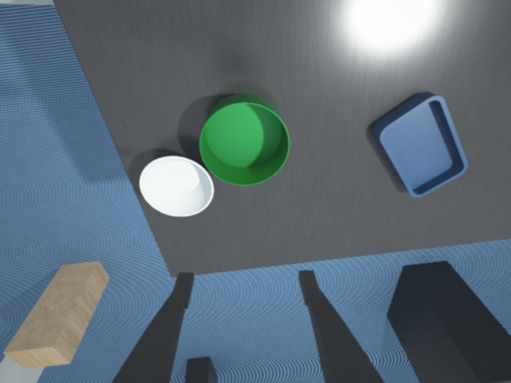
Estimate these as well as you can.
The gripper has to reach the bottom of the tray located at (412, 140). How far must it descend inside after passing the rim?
17 millimeters

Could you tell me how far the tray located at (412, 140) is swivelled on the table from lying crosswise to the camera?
51°

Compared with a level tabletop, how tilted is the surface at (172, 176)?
0°

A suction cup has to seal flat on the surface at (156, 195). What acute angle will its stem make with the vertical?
57°

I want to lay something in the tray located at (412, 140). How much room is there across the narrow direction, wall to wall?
82 millimeters

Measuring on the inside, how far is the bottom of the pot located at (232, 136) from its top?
47 millimeters

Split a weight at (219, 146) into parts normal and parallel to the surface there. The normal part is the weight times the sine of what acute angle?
90°

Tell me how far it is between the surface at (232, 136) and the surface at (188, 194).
123 millimeters

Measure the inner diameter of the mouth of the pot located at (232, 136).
114 millimeters

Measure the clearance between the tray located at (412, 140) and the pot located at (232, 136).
137 millimeters

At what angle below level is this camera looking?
55°

